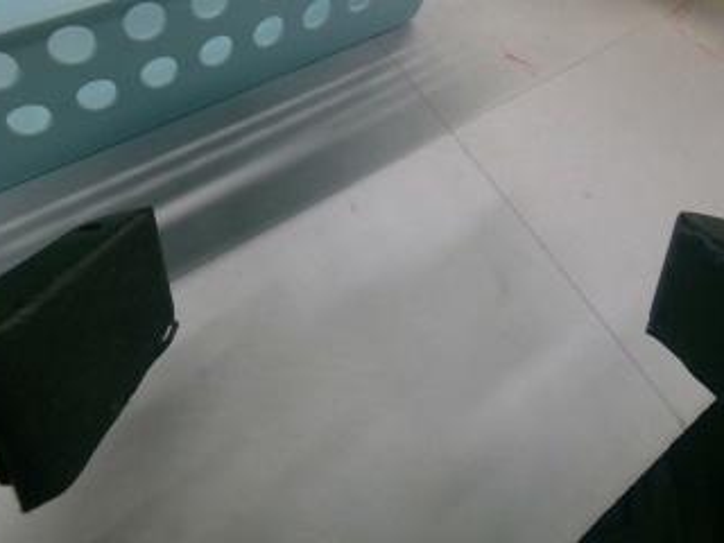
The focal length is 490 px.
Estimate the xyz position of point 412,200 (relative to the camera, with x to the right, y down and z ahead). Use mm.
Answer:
(15, -21, 142)

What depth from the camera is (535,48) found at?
6.75 inches

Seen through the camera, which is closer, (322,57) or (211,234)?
(211,234)

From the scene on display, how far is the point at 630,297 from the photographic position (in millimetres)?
141

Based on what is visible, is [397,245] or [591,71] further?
[591,71]

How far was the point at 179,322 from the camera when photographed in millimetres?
120

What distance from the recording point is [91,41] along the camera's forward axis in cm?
10.0

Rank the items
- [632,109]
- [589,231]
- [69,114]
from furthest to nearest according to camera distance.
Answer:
[632,109], [589,231], [69,114]

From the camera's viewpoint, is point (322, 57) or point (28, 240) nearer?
point (28, 240)

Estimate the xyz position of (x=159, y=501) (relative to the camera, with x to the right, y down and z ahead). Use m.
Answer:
(-0.044, 0.049, 0.106)

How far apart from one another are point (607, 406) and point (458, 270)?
0.175 ft

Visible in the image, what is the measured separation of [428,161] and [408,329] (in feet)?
0.173

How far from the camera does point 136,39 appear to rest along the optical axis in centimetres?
10.7

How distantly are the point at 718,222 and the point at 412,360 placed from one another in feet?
0.239

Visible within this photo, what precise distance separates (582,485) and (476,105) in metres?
0.115

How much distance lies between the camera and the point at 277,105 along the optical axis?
14.6 cm

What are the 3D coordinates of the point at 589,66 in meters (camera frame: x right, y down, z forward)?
(0.082, -0.074, 0.172)

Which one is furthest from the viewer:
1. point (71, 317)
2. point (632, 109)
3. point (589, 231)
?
point (632, 109)

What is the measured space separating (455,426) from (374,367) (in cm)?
2.5

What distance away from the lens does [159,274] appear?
79 mm

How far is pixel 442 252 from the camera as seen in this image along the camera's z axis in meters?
0.137

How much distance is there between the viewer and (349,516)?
11.0 centimetres

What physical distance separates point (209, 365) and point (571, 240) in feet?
0.353
